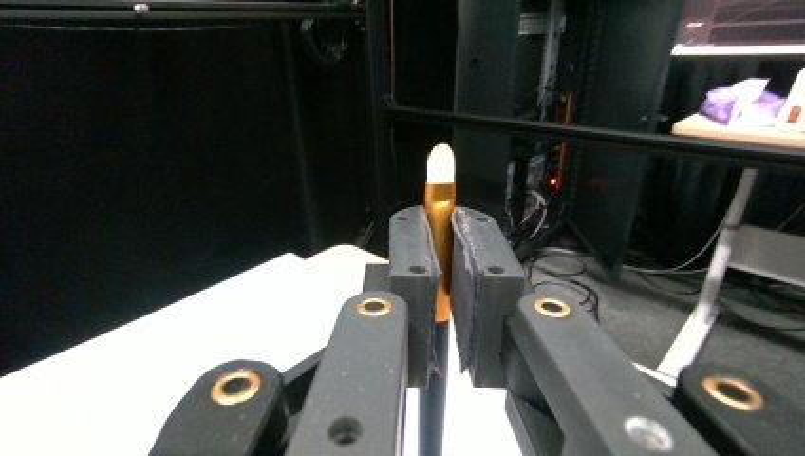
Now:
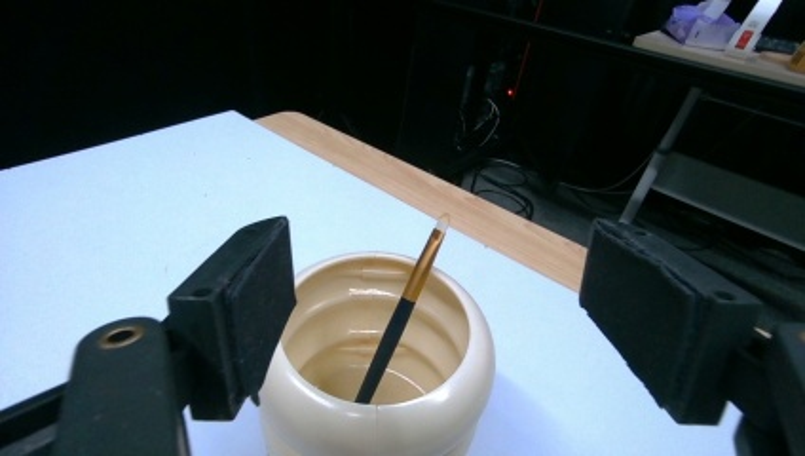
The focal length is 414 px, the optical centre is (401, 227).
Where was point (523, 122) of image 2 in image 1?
[571, 209]
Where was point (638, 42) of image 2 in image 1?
[677, 129]
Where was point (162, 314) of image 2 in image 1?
out of view
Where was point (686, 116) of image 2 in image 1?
[749, 189]
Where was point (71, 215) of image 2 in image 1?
[142, 385]
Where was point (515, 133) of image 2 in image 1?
[565, 221]
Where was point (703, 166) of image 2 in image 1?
[784, 237]
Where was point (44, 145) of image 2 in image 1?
[127, 287]
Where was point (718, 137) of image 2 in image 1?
[794, 205]
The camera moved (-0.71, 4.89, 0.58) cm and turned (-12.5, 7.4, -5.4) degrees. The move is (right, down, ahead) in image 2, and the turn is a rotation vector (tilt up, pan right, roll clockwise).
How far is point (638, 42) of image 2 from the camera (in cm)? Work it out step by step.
Same point in image 1: (677, 129)
Lens distortion: small
With the camera's turn undone = (677, 129) rotated by (12.5, -7.4, 5.4) degrees = (633, 64)
Disparity in y = 64 - 42 = 22 px
Pixels from centre = 64 - 227 = -163 px
Depth = (focal length * move down - pixels from centre * move ahead) / disparity = (414 * 4.89 - (-163) * 0.58) / 22 = (2024.46 - (-94.54)) / 22 = 2119 / 22 = 96.3 cm
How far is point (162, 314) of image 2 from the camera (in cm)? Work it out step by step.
Same point in image 1: out of view, so can't triangulate
Depth by eye ≈ 28.6 cm
